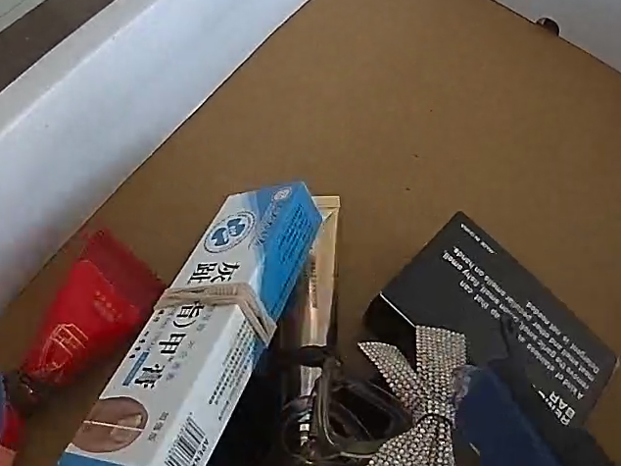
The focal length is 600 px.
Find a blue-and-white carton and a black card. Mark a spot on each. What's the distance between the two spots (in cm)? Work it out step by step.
Blue-and-white carton: pixel (192, 351), depth ≈ 17.5 cm
Black card: pixel (501, 302), depth ≈ 22.2 cm
Gap in the image plane ≈ 12.0 cm
Depth gap = 22.2 − 17.5 = 4.7 cm
Total distance = √(gap in the image plane² + depth gap²) = √(12.0² + 4.7²) = 12.9 cm
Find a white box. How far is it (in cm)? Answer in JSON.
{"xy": [89, 95], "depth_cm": 21.1}
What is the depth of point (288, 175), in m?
0.294
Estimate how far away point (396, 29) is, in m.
0.362
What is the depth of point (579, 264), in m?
0.274
